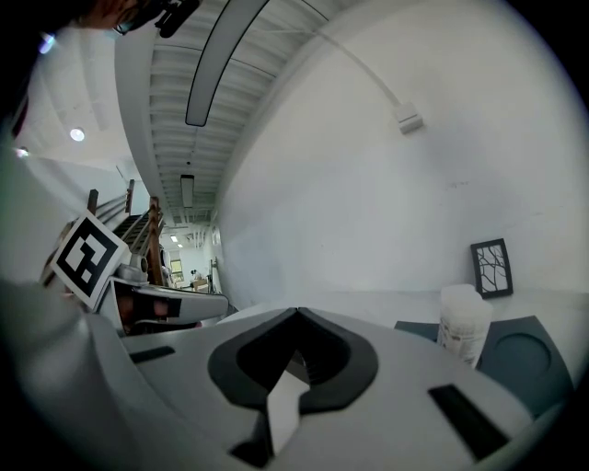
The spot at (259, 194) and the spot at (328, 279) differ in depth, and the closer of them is the spot at (328, 279).
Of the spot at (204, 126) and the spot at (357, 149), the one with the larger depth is the spot at (204, 126).
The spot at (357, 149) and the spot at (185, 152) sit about 86.2 in from each other.
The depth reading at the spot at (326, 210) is 24.8 in.
